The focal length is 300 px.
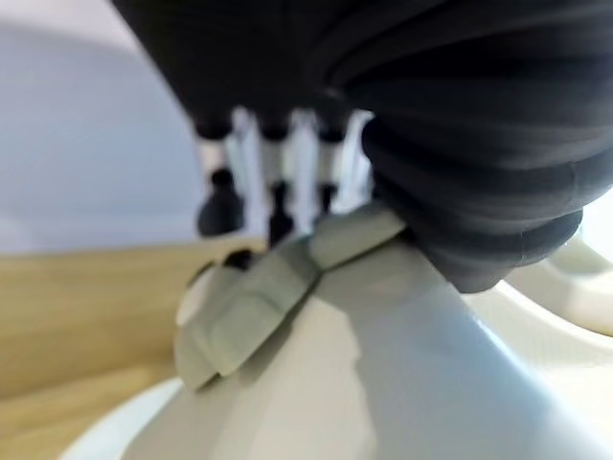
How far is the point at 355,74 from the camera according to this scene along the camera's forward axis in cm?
6.5

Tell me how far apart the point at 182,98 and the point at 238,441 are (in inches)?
4.13

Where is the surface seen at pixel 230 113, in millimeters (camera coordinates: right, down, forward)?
(-27, -43, 97)

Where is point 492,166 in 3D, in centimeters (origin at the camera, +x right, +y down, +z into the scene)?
(3.8, -1.7, 6.3)

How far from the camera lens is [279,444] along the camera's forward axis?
85mm

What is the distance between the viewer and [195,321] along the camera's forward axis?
0.104 m

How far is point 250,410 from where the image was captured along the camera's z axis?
9.4cm

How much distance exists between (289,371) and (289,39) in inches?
3.49

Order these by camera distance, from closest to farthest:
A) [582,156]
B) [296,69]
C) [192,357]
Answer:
[582,156]
[296,69]
[192,357]

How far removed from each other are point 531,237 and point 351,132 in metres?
0.077

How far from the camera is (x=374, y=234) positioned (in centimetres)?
10.0

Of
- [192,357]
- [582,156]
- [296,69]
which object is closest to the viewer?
[582,156]

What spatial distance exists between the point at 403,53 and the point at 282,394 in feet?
0.298

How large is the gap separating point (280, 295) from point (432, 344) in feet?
0.157

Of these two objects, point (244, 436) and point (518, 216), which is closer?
point (518, 216)

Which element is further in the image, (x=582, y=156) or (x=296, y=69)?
(x=296, y=69)

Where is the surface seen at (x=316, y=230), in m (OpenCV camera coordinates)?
(0.001, -0.006, 0.108)

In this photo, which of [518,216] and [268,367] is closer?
[518,216]

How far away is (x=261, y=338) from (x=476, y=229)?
7.0cm

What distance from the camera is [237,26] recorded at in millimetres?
69

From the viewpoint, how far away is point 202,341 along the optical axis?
3.94 inches

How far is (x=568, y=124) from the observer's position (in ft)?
0.168

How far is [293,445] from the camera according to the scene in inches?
3.27
